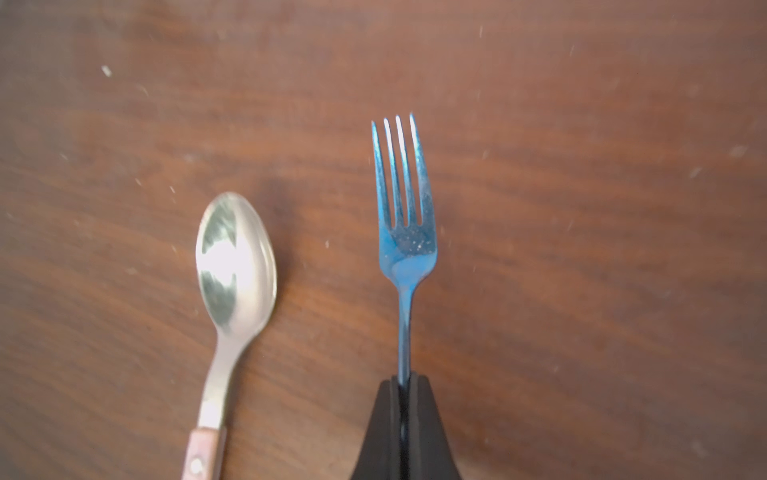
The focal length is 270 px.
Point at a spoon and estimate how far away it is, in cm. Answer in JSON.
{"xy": [233, 252], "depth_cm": 11.5}
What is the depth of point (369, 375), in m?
0.117
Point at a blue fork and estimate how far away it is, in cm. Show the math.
Position in the image: (406, 242)
Edges: (379, 257), (436, 254)
Span in the image = sqrt((436 - 379)^2 + (257 - 254)^2) = 57 px
Real span: about 2.2 cm
Distance from the camera = focal length * real span / span in the image = 270 * 2.2 / 57 = 10.4 cm
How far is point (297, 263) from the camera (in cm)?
13.5
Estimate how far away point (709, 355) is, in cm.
9.7
